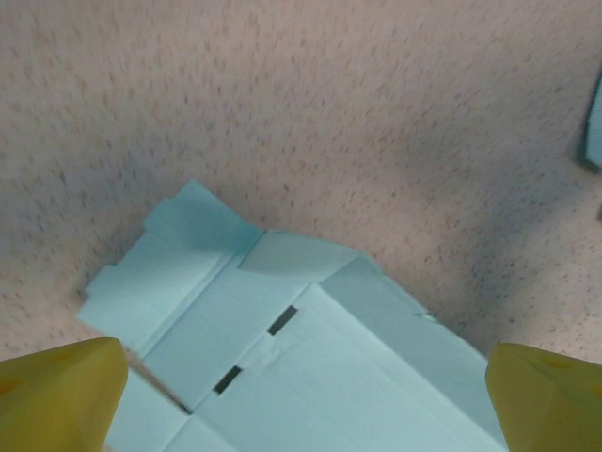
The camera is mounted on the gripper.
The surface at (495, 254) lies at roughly 11 inches from the camera.
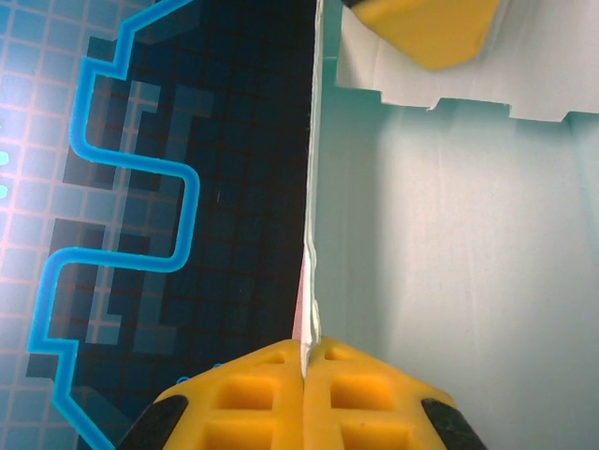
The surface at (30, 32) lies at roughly 16 inches from the camera.
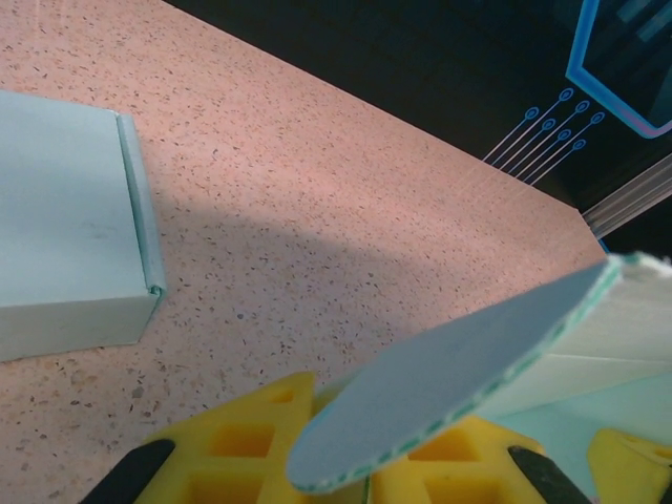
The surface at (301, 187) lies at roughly 12 inches from the camera.
